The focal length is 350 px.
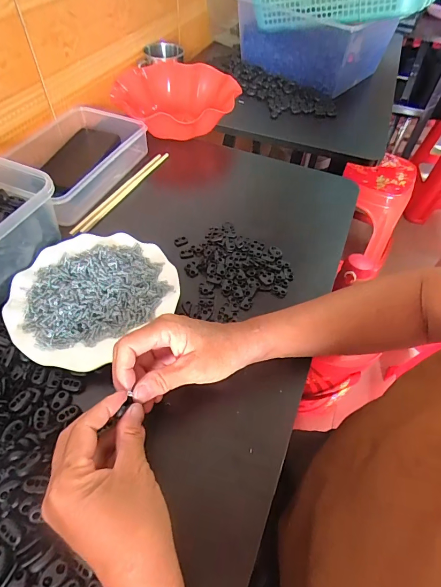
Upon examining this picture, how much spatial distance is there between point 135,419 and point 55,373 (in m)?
0.12

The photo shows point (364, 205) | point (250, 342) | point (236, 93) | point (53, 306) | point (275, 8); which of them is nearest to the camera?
point (250, 342)

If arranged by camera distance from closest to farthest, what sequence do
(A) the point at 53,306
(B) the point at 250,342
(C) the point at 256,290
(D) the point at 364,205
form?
(B) the point at 250,342 < (A) the point at 53,306 < (C) the point at 256,290 < (D) the point at 364,205

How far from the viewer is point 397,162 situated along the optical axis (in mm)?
1222

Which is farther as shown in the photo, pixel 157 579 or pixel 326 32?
pixel 326 32

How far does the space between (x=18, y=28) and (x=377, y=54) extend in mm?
712

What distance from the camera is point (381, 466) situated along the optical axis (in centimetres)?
29.2

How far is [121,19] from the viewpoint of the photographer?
690 millimetres

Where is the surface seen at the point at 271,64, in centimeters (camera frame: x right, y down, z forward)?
(11.8, -53.4, 81.4)

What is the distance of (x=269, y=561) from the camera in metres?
0.40

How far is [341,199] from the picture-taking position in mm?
566

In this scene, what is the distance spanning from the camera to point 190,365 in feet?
0.97

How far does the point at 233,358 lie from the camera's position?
0.31m

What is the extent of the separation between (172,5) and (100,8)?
323mm

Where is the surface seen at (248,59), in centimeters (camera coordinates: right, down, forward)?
(6.9, -57.2, 85.5)

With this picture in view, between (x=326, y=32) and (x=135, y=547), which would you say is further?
(x=326, y=32)

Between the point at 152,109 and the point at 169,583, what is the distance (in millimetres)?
741

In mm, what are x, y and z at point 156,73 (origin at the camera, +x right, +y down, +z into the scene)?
(-129, -446, 708)

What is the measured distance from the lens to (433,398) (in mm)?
281

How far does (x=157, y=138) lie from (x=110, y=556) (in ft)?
2.07

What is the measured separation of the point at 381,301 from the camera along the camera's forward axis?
1.160 ft

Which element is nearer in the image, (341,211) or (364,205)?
(341,211)

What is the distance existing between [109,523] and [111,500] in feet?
0.04
